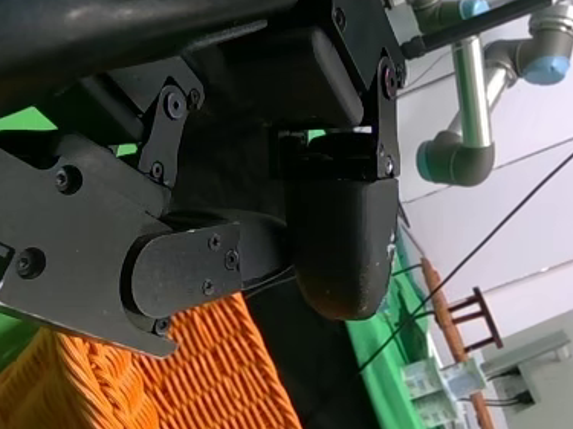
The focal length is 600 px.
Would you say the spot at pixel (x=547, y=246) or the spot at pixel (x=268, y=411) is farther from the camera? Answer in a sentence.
The spot at pixel (x=547, y=246) is deeper.
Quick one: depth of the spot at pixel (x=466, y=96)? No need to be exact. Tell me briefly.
1.5 metres, roughly.
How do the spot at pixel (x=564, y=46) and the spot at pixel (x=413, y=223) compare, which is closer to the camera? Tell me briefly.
The spot at pixel (x=564, y=46).
